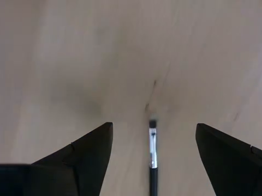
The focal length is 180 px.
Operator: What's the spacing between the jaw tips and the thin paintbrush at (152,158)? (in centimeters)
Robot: Approximately 3.0 centimeters.
